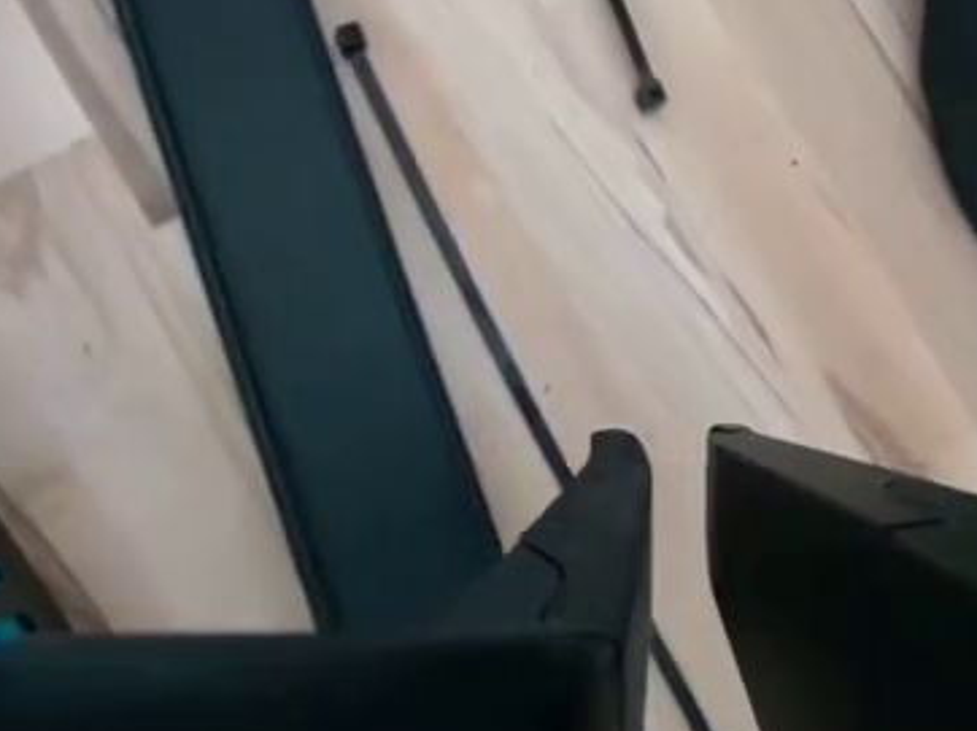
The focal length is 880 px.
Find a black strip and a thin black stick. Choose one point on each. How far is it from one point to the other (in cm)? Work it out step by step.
Black strip: pixel (387, 521), depth ~ 23.7 cm
Thin black stick: pixel (352, 36), depth ~ 25.4 cm
Difference across the image ~ 13.8 cm
Depth difference = 25.4 - 23.7 = 1.7 cm
Total distance = sqrt(difference across the image**2 + depth difference**2) = sqrt(13.8**2 + 1.7**2) = 13.9 cm
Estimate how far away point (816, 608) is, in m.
0.073
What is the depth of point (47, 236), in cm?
23.3
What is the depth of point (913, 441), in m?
0.266
